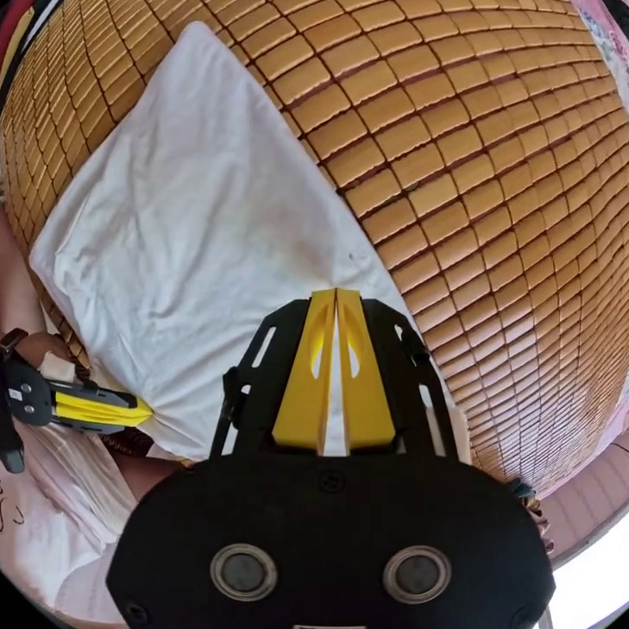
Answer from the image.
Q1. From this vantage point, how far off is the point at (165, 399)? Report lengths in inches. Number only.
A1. 10.1

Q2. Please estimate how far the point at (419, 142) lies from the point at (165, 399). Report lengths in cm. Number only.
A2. 36.2

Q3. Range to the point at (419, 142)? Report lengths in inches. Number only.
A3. 5.1

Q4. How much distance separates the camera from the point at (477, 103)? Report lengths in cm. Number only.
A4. 10.5

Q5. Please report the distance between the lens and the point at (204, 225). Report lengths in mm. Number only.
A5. 163

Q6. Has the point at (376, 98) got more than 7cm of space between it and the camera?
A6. Yes

